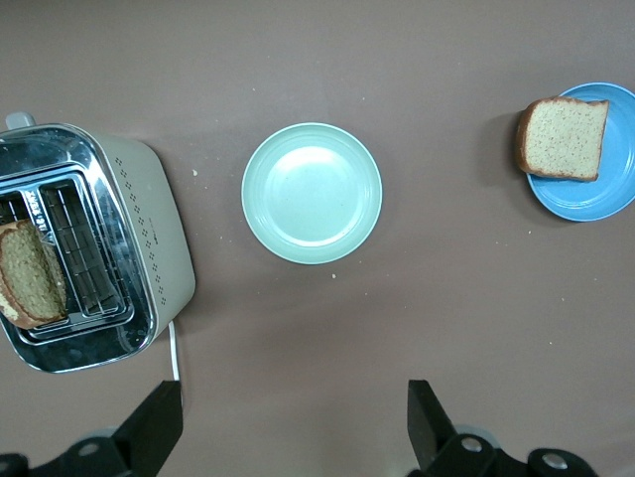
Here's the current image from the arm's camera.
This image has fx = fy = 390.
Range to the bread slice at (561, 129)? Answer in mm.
533 millimeters
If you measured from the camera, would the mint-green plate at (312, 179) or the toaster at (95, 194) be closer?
the toaster
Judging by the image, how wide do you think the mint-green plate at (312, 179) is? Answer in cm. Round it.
20 centimeters
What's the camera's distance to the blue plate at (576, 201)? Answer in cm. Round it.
58 centimeters
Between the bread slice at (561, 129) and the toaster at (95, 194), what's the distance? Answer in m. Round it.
0.59 meters
